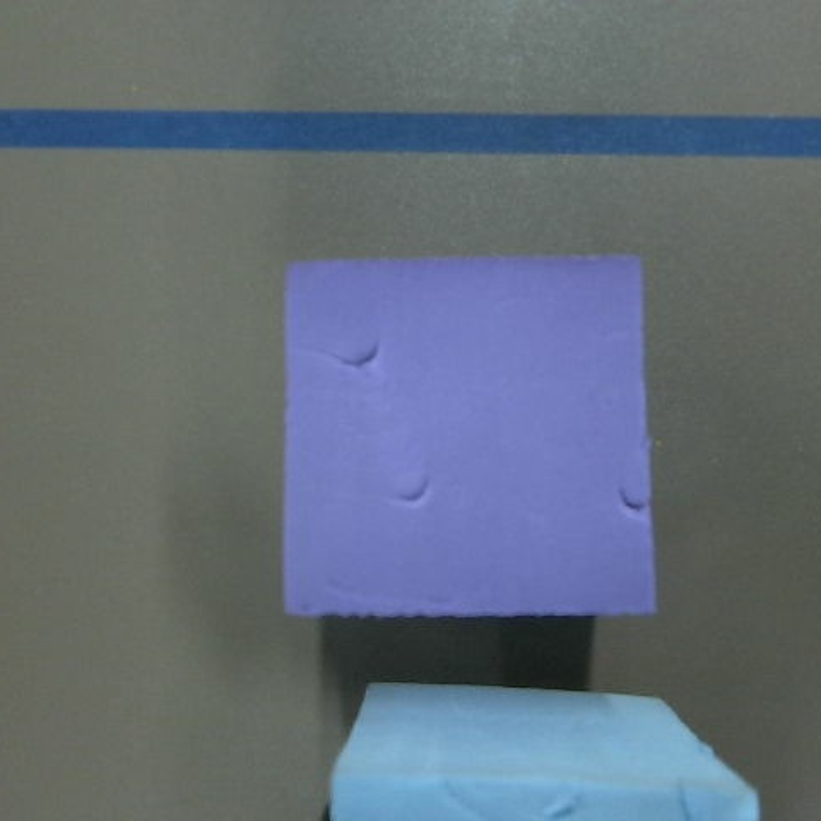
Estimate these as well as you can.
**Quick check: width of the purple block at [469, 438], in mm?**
60 millimeters, roughly.

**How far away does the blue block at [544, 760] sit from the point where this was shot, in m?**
Estimated at 0.125 meters.

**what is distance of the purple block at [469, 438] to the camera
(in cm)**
The purple block at [469, 438] sits about 13.1 centimeters away.

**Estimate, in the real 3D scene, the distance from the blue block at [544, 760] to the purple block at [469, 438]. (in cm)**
It's about 5.3 centimeters.

